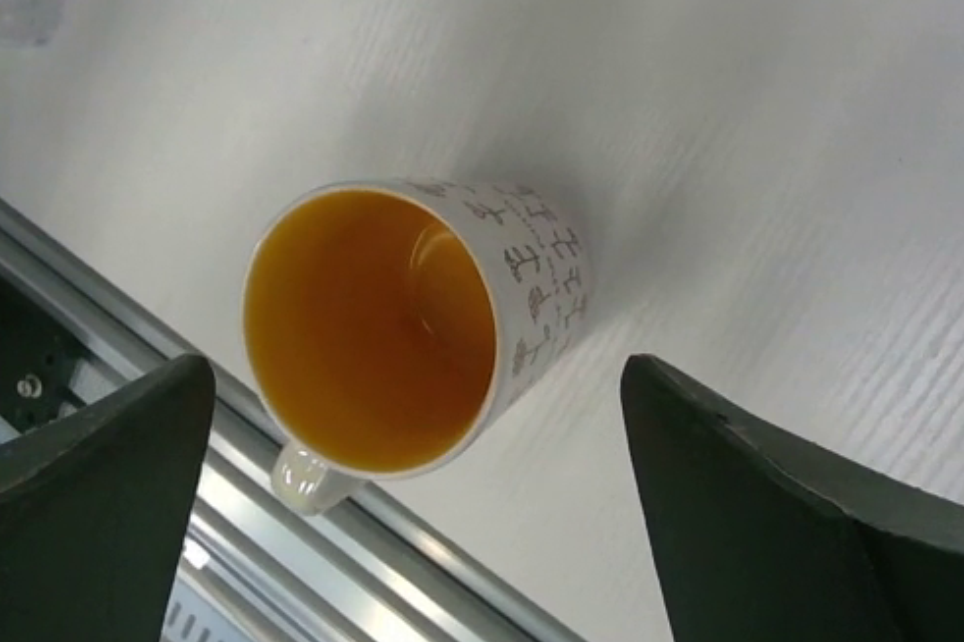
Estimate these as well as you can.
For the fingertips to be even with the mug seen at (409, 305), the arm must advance 0.117 metres.
